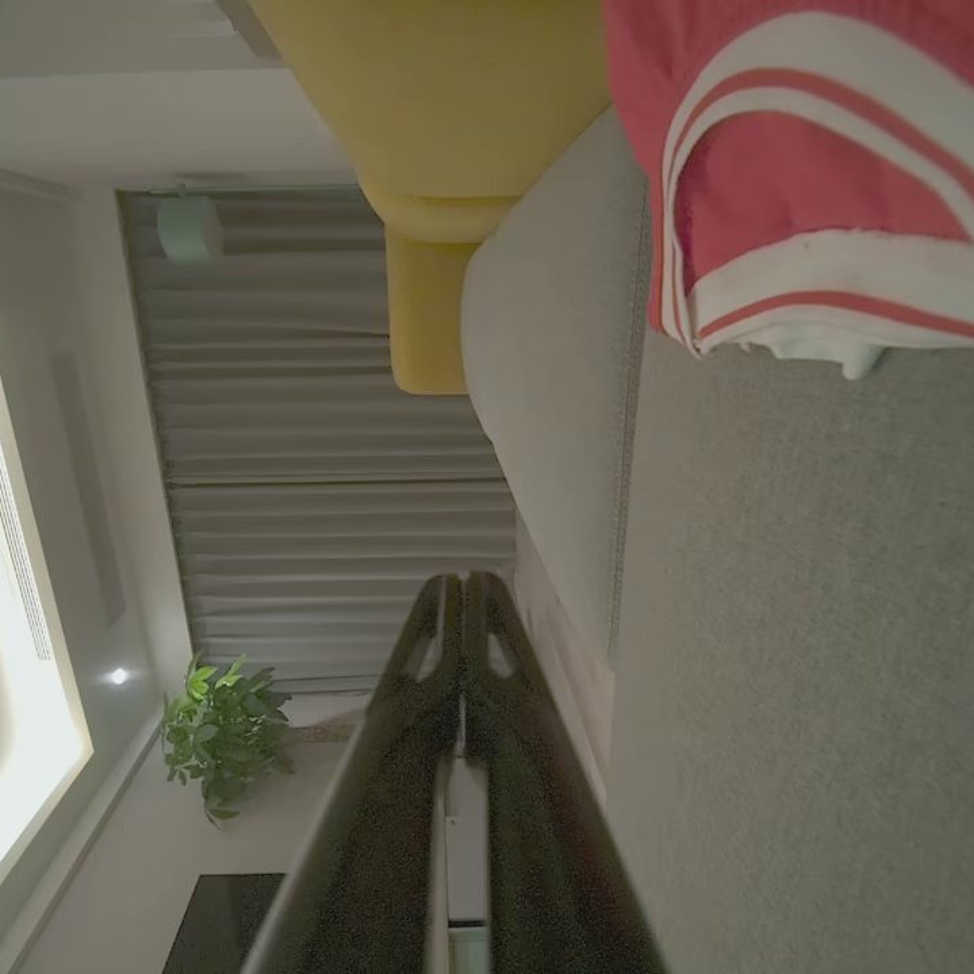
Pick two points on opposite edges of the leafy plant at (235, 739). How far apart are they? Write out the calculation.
Physical span ≈ 59.6 cm
Edges: (162, 746), (280, 735)
Span in the image = √((280 − 162)² + (746 − 735)²) = 119 px
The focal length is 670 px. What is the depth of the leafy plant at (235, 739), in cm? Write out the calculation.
Depth = focal length × physical span ÷ span in the image = 670 × 59.6 ÷ 119 = 335.6 cm
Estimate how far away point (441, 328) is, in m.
2.699
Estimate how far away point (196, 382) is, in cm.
360.3
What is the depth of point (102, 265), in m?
3.322
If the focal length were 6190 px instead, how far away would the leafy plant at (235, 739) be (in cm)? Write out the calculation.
Depth = focal length × physical span ÷ span in the image = 6190 × 59.6 ÷ 119 = 3100.2 cm
